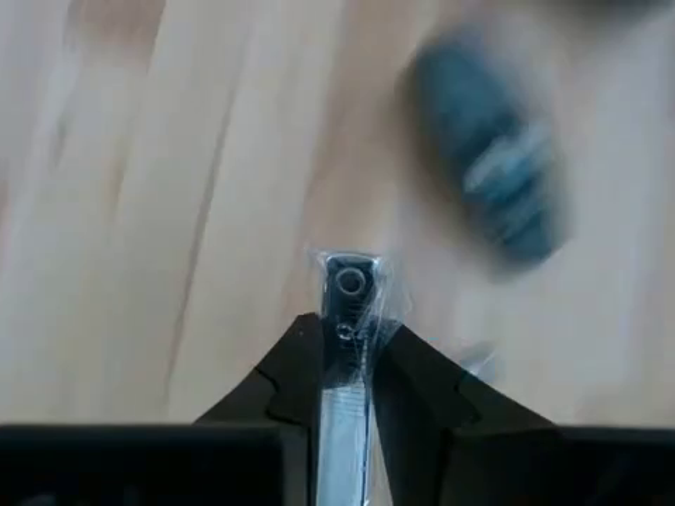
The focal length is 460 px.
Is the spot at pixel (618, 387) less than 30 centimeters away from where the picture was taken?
Yep.
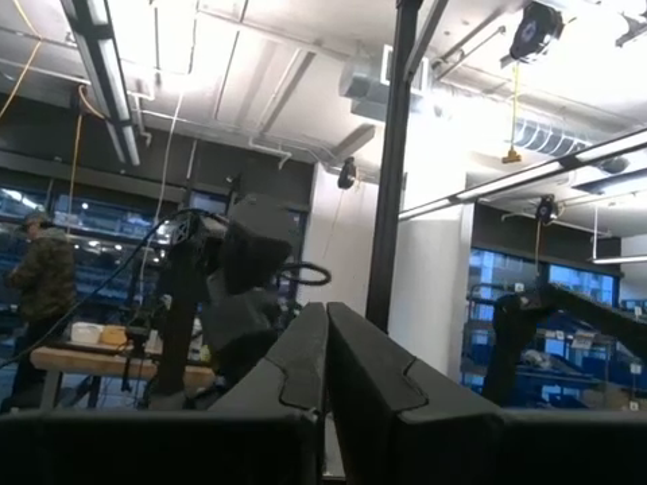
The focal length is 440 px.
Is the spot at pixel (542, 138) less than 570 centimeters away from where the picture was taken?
Yep.
